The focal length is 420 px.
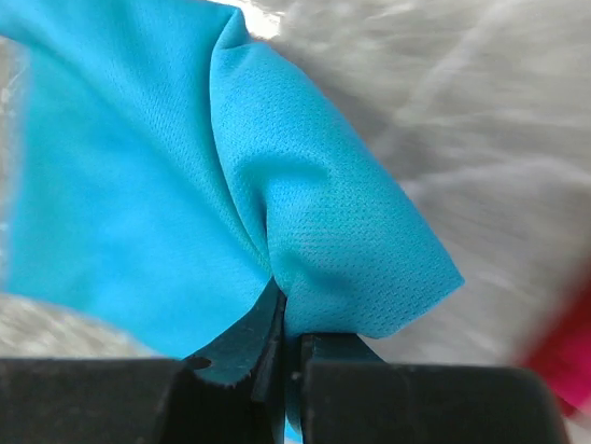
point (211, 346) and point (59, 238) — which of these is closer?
point (211, 346)

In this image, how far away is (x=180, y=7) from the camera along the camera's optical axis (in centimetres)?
19.6

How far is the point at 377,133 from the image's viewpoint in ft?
0.707

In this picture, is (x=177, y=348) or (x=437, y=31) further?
(x=177, y=348)

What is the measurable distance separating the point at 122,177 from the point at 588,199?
24.6 centimetres

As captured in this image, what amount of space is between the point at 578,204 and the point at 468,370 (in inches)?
9.01

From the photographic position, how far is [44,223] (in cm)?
24.8

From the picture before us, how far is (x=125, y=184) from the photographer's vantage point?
0.229 metres

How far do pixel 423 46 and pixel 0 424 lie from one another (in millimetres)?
212

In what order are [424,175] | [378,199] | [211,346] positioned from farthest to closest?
1. [424,175]
2. [378,199]
3. [211,346]

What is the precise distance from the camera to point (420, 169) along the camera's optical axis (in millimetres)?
219

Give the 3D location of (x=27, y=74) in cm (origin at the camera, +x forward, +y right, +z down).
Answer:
(22.5, -13.8, -7.6)

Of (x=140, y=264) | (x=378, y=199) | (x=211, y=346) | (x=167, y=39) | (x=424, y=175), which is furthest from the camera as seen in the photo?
(x=140, y=264)

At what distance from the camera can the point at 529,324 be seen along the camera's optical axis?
0.241 metres

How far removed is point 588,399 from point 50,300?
31.7 centimetres

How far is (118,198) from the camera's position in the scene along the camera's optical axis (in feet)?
0.764

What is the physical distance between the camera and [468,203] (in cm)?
22.2

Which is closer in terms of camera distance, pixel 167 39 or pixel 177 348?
pixel 167 39

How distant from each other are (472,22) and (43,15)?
197 mm

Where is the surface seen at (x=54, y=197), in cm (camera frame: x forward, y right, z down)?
(24.1, -13.5, -1.3)

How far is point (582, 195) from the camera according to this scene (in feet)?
0.702

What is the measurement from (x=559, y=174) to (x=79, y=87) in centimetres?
24.9

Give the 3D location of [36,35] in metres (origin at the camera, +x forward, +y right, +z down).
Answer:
(0.207, -0.123, -0.089)
